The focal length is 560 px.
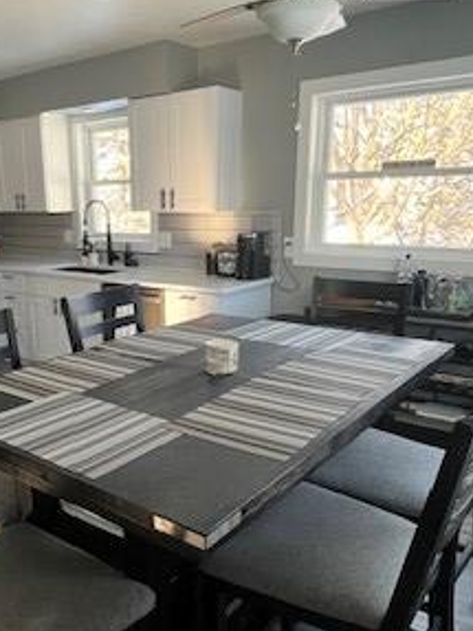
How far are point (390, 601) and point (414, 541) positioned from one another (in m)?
0.16

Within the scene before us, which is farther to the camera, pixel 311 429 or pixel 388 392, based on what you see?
pixel 388 392

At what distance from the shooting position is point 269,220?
397 cm

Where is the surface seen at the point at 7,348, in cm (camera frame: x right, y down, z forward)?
(-89, 14, 205)

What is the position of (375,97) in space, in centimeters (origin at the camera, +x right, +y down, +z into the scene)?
(77, -125, 361)

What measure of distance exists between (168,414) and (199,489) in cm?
42

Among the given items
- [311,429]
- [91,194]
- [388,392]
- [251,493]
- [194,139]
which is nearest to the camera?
[251,493]

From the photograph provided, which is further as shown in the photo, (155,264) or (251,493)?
(155,264)

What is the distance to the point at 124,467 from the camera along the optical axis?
1150mm

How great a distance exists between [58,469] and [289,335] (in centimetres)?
139

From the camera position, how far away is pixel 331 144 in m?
3.76

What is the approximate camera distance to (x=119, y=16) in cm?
336

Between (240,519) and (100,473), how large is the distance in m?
0.31

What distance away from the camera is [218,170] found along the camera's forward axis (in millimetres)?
3869

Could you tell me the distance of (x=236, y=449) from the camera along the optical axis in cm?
126

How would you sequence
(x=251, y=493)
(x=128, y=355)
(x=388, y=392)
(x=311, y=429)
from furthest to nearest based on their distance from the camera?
(x=128, y=355), (x=388, y=392), (x=311, y=429), (x=251, y=493)

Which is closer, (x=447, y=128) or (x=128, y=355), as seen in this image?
(x=128, y=355)

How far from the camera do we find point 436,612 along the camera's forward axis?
1445mm

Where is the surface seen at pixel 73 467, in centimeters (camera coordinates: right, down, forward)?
(-35, 33, 113)

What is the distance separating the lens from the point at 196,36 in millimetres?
3858

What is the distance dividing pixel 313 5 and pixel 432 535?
1600mm

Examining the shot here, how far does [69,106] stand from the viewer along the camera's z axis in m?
4.54

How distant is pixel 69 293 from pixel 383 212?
2.28 metres
